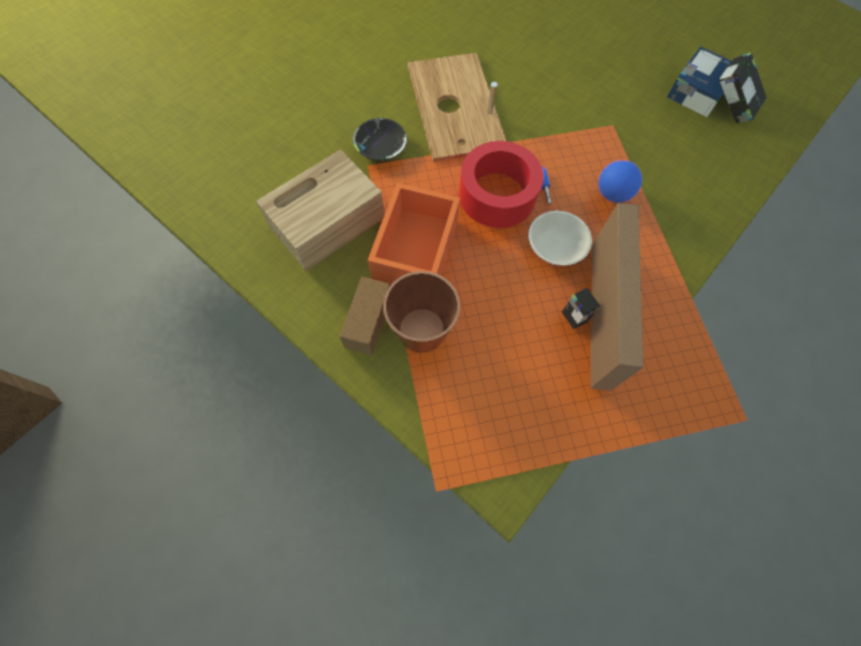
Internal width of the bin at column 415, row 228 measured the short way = 72 mm
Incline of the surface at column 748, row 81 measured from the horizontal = 42 degrees
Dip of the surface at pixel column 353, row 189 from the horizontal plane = 0 degrees
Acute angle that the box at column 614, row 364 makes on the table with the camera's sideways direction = 82 degrees
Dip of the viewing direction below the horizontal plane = 68 degrees
